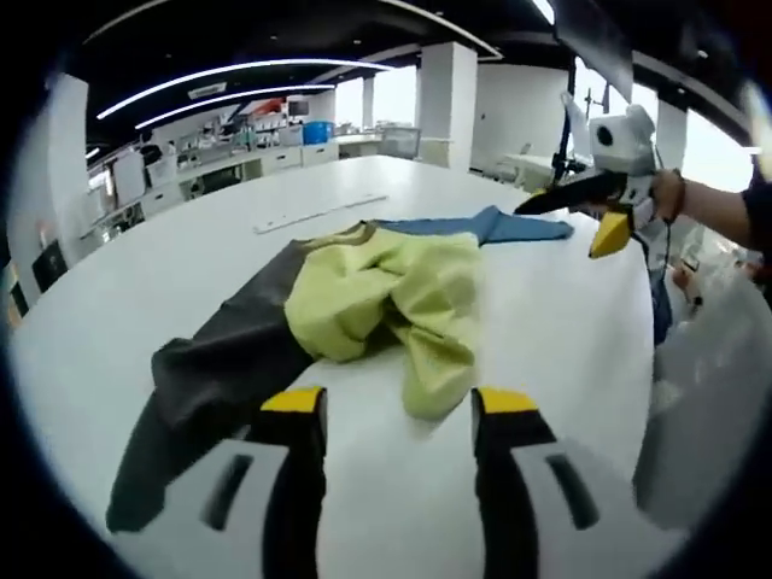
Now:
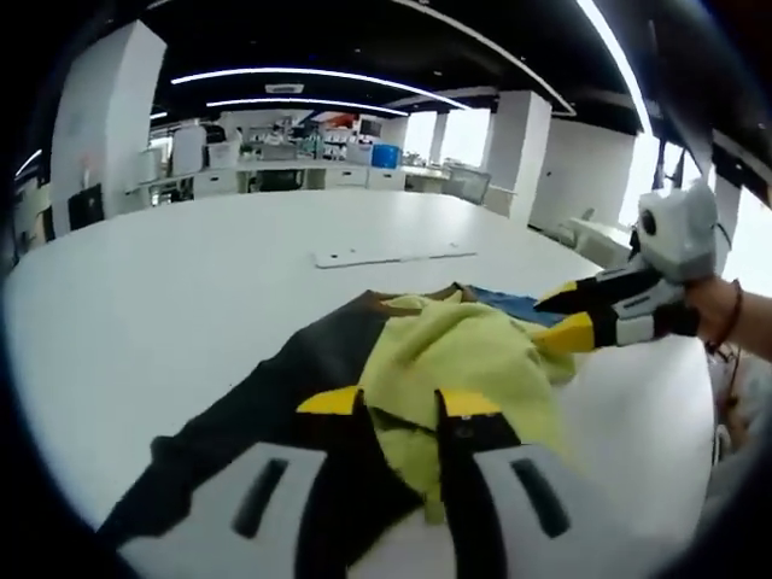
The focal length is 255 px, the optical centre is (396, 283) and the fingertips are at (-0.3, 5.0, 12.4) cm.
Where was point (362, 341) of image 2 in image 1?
[291, 272]
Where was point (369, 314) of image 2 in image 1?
[295, 254]
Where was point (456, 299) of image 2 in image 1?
[361, 231]
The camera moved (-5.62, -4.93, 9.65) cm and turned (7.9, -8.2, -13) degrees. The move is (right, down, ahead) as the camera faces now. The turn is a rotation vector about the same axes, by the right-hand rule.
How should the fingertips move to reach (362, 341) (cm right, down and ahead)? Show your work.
Same point in image 1: (291, 272)
Lens distortion: too large to triangulate
Depth by eye ≈ 21.6 cm
Right of the camera = (x − centre x) × depth ÷ focal length = (362 − 396) × 21.6 ÷ 255 = -2.9 cm
Down from the camera = (y − centre y) × depth ÷ focal length = (341 − 283) × 21.6 ÷ 255 = 4.9 cm
From the fingertips = (right, down, depth) − fingertips = (-2.9, 4.9, 21.6) − (-0.3, 5.0, 12.4) = (-2.6, -0.1, 9.2) cm
If I closed now, would that point be between the fingertips? no
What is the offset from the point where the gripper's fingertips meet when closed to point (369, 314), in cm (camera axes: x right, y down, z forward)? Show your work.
Same point in image 1: (295, 254)
Lens distortion: too large to triangulate
Depth by eye ≈ 24.9 cm
Right of the camera = (x − centre x) × depth ÷ focal length = (369 − 396) × 24.9 ÷ 255 = -2.6 cm
Down from the camera = (y − centre y) × depth ÷ focal length = (314 − 283) × 24.9 ÷ 255 = 3.0 cm
From the fingertips = (right, down, depth) − fingertips = (-2.6, 3.0, 24.9) − (-0.3, 5.0, 12.4) = (-2.3, -2.0, 12.5) cm
If I closed now, would that point be between the fingertips? no
